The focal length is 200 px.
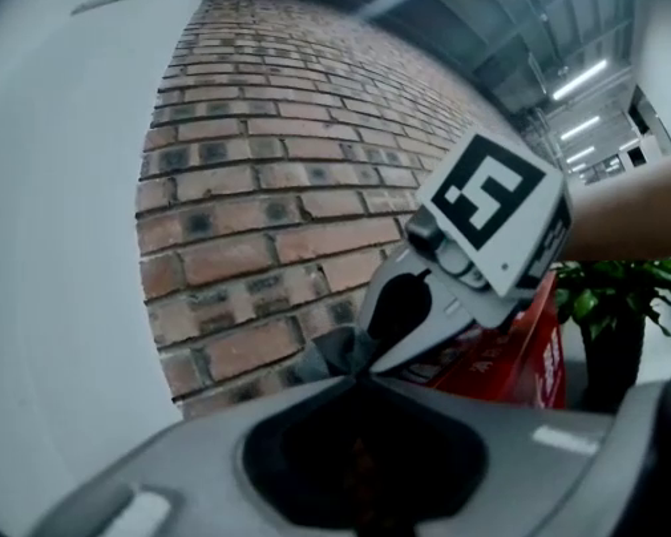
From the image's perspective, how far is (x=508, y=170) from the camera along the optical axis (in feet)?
0.23

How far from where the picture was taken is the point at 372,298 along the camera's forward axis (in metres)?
0.18

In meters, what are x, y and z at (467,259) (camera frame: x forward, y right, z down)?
(0.107, 0.079, -0.006)

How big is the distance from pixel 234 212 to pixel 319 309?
18.3 centimetres

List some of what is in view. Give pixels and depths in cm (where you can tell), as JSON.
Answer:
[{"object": "potted plant", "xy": [619, 302]}, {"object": "small grey cloth", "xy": [334, 350], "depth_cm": 15.2}]

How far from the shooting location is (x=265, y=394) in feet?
0.71

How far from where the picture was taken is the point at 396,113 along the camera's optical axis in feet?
1.71

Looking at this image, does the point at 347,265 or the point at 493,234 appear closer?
the point at 493,234

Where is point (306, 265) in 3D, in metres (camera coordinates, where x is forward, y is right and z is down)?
(0.287, -0.042, -0.005)

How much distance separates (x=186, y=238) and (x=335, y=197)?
23.7 centimetres

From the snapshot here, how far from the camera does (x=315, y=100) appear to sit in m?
0.39

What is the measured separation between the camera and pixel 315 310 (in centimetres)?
27.4

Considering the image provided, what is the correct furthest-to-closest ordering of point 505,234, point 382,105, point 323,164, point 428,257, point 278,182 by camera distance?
point 382,105
point 323,164
point 278,182
point 428,257
point 505,234

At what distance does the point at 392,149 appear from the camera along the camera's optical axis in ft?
1.47

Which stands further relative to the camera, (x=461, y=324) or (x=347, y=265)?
(x=347, y=265)

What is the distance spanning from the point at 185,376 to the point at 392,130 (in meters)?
0.67

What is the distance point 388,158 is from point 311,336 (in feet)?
1.38

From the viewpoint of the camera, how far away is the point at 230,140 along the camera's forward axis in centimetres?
28.9
